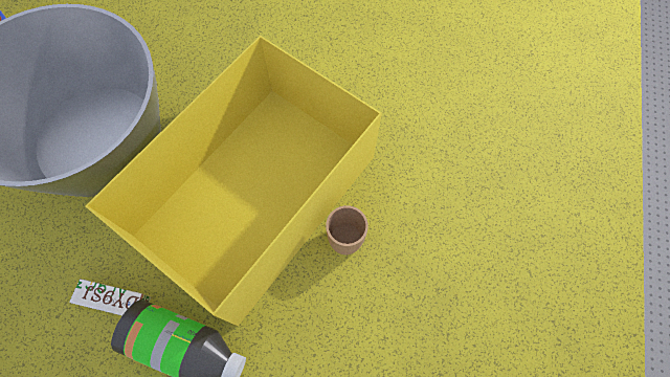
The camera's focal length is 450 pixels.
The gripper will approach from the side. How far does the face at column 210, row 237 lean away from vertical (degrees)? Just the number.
90

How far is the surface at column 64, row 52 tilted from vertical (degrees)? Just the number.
16

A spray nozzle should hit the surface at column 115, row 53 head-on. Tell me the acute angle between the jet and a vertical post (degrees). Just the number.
74

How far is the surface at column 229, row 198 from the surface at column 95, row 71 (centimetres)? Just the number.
25.9

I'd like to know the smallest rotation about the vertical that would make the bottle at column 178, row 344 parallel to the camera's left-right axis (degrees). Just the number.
21

